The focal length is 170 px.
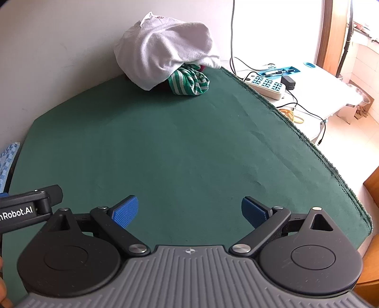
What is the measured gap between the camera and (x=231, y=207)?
0.237m

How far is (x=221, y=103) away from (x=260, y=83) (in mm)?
328

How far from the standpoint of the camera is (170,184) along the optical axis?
0.272 meters

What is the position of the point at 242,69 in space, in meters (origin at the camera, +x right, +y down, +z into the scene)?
(0.258, -0.410, 0.752)

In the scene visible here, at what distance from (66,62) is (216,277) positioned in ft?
2.384

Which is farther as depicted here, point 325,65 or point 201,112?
point 325,65

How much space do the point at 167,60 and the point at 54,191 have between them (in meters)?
0.361

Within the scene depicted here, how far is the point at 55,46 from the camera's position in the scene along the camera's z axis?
40.2 centimetres

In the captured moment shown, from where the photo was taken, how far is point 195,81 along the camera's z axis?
15.90 inches

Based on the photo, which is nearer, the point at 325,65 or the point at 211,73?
the point at 211,73

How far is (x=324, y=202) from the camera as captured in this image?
0.209m

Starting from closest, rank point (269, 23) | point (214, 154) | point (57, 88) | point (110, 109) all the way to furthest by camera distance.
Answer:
point (214, 154), point (110, 109), point (57, 88), point (269, 23)

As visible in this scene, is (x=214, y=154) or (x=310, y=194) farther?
(x=214, y=154)

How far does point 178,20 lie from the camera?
1.314ft

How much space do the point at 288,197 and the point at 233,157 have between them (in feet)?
0.367

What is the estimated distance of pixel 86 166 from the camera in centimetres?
31.9

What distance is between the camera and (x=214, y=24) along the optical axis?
58.2cm

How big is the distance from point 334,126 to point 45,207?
1.932 meters

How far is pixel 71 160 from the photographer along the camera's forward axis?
13.28 inches

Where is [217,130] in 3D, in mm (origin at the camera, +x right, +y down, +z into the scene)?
(55, -45, 334)

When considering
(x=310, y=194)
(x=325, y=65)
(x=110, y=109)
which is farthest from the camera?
(x=325, y=65)

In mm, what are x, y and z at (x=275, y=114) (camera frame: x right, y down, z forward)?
(191, -88, 346)

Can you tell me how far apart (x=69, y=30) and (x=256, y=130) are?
0.672 metres
